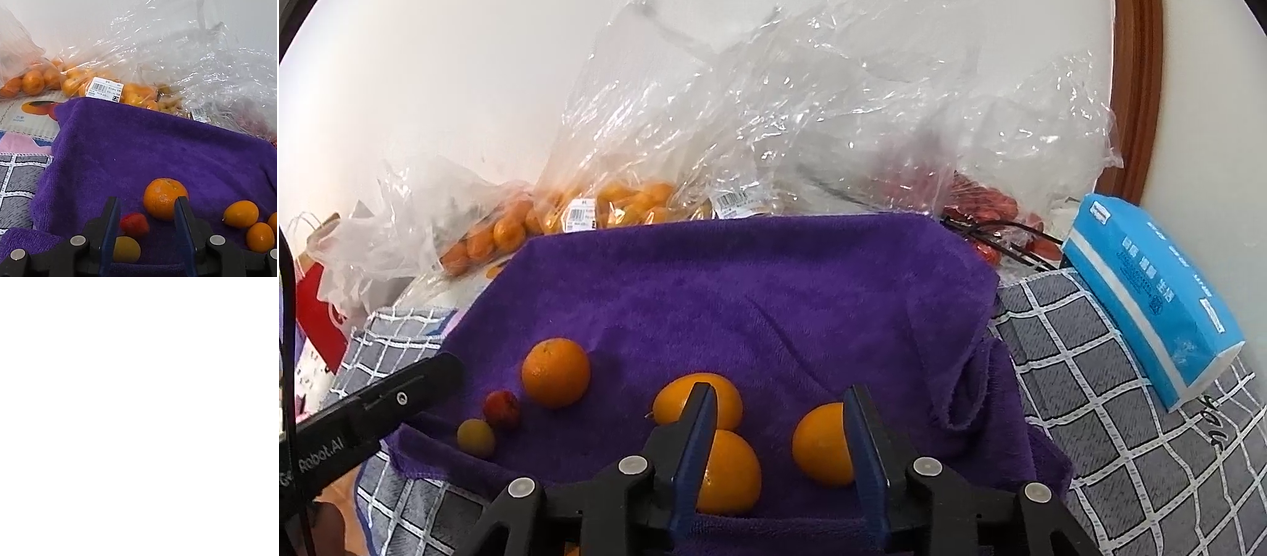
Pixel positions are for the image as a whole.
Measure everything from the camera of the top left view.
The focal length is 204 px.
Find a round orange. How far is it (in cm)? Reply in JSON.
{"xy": [165, 198], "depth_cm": 17.1}
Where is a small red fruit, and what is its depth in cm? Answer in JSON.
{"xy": [134, 225], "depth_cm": 15.0}
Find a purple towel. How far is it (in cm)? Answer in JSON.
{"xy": [151, 149], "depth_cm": 26.0}
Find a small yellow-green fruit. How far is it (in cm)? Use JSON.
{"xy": [126, 248], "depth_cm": 13.4}
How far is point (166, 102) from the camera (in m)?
0.320
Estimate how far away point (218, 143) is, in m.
0.304
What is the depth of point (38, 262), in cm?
6.5
